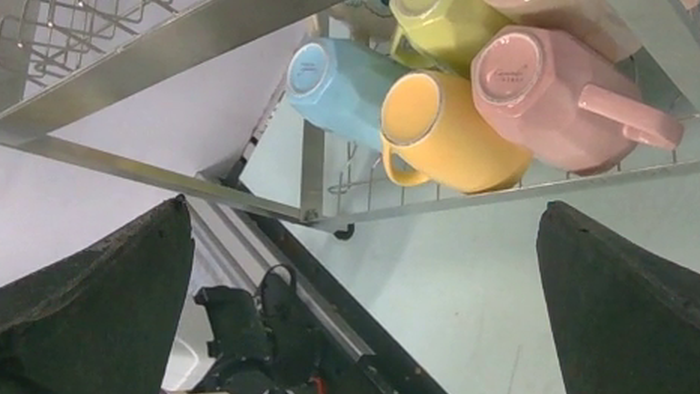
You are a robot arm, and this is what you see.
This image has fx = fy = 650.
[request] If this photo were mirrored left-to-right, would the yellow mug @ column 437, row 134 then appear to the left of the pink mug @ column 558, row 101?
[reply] No
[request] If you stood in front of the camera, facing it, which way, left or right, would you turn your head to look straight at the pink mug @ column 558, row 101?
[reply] Left
